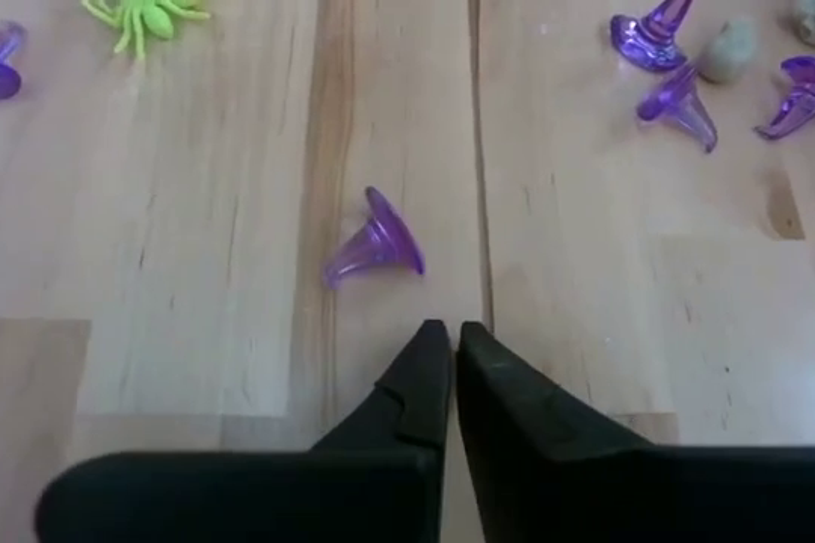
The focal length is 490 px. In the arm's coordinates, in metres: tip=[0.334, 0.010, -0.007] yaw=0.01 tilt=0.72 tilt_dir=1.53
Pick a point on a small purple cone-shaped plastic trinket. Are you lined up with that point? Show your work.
Small purple cone-shaped plastic trinket: pixel (375, 245)
Going straight down, the gripper lands at: (459, 352)
Offset right in the image ~ -0.020 m
Offset up in the image ~ 0.025 m
Image right, in the arm's axes = (cos(yaw), sin(yaw)) = (cos(0.01), sin(0.01)) = (1.000, 0.010)
Image up, in the arm's axes = (-sin(yaw), cos(yaw)) = (-0.010, 1.000)
Move = offset right * image right + offset up * image up = -0.020 * (1.000, 0.010) + 0.025 * (-0.010, 1.000) = (-0.020, 0.025) m
Target = tip + move = (0.334, 0.010) + (-0.020, 0.025) = (0.314, 0.035) m
Length of the move = sqrt((-0.020)**2 + 0.025**2) = 0.032 m
Lined up (within 0.02 m)? 0.032 >= 0.02, so no
